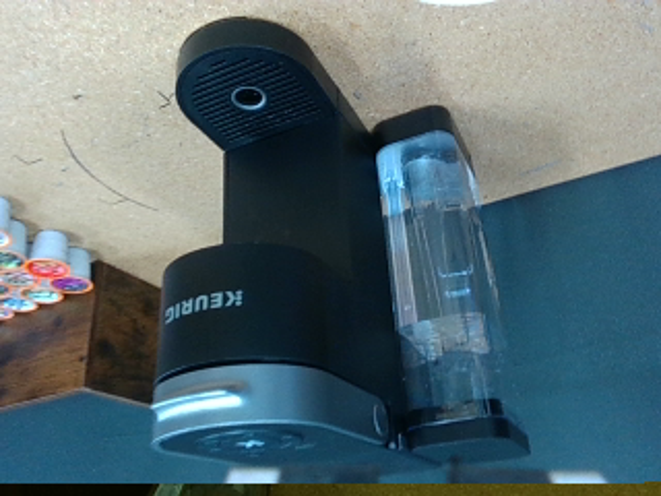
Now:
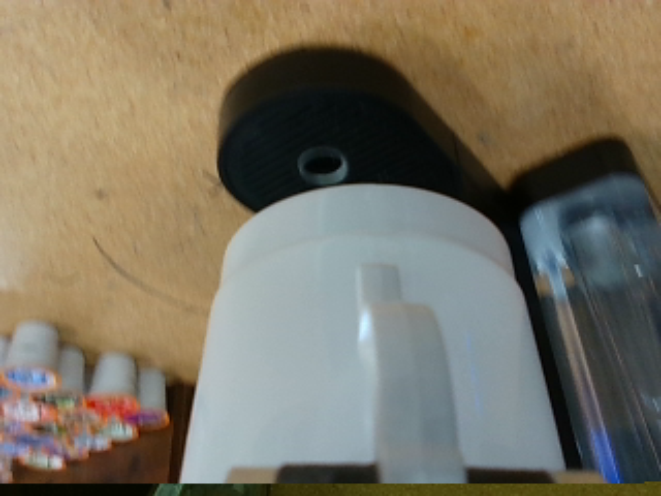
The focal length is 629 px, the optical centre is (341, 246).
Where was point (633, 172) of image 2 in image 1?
[449, 132]
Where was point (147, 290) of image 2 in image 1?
[93, 178]
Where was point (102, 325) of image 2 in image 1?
[48, 203]
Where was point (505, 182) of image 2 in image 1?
[369, 127]
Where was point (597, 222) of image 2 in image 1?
[425, 162]
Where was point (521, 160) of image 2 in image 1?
[382, 114]
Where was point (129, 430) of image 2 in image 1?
[54, 294]
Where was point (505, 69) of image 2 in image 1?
[374, 53]
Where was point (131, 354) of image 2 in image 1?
[65, 232]
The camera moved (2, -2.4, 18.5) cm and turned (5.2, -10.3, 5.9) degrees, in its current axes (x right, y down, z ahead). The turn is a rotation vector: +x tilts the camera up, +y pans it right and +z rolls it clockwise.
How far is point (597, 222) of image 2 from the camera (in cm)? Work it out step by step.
In image 1: (425, 162)
Lens distortion: small
Corrected for the turn = (425, 162) rotated by (-5.2, 10.3, -5.9) degrees = (536, 203)
Parallax in x = 536 - 597 = -61 px
Pixels from centre = 536 - 341 = 195 px
Depth = (focal length * move right - pixels from centre * move ahead) / parallax = (629 * 2 - 195 * 18.5) / (-61) = (1258 - 3607.5) / (-61) = -2349.5 / (-61) = 38.5 cm
